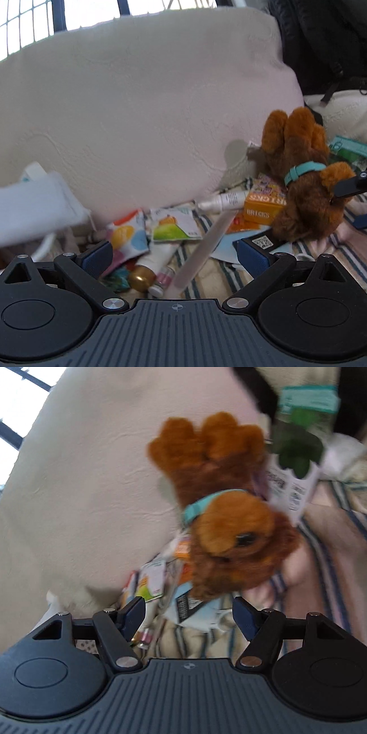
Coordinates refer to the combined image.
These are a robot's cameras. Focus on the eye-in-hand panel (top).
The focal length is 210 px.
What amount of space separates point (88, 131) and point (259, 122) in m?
0.336

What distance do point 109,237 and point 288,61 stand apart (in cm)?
61.8

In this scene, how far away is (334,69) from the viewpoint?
0.361 m

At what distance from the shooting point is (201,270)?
0.269m

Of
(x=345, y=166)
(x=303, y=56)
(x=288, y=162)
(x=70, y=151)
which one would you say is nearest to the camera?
(x=345, y=166)

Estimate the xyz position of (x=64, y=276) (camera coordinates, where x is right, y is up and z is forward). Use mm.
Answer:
(-51, -39, 73)

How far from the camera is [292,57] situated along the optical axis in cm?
45.3

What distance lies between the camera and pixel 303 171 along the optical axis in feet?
0.827

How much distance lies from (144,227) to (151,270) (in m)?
0.099

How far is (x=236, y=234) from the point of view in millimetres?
306

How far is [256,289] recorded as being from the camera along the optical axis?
6.7 centimetres

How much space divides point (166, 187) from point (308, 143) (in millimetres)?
263

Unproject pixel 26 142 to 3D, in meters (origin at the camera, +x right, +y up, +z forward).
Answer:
(-0.319, 0.088, 0.338)

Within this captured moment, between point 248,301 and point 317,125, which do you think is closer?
point 248,301

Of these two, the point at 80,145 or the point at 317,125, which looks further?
the point at 80,145

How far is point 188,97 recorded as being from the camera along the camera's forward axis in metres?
0.382

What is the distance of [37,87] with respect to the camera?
0.333m

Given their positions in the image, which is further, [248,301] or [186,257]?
[186,257]

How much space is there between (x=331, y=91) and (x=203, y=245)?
1.531 feet

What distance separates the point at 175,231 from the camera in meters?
0.318

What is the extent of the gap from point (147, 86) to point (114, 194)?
216mm

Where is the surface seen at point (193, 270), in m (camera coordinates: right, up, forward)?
(0.014, -0.119, 0.272)

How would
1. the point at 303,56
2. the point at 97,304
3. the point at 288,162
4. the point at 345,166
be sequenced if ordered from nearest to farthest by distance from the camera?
the point at 97,304, the point at 345,166, the point at 288,162, the point at 303,56
